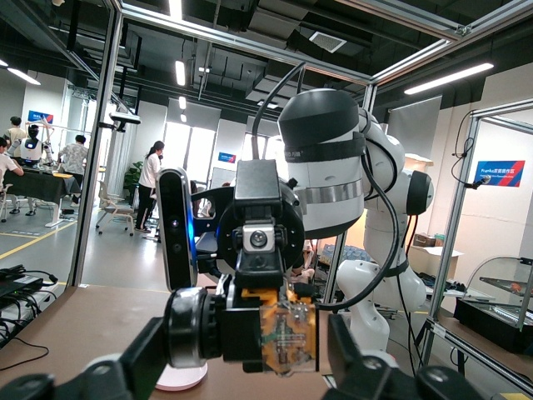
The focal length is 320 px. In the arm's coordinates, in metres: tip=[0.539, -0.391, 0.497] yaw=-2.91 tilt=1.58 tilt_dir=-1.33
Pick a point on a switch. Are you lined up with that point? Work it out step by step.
Switch: at (266, 328)
Going straight down, the gripper lands at: (248, 325)
Offset right in the image ≈ 0.007 m
Offset up in the image ≈ -0.021 m
Image right, in the arm's axes = (cos(yaw), sin(yaw)) = (cos(-2.91), sin(-2.91)) = (-0.973, -0.230)
Image up, in the arm's axes = (-sin(yaw), cos(yaw)) = (0.230, -0.973)
Move = offset right × image right + offset up × image up = 0.007 × (-0.973, -0.230) + (-0.021) × (0.230, -0.973) = (-0.012, 0.019) m
Goal = tip + move = (0.539, -0.391) + (-0.012, 0.019) = (0.527, -0.372) m
Length of the move = √((-0.012)² + 0.019²) = 0.022 m
Lined up (within 0.02 m)? 0.022 ≥ 0.02, so no
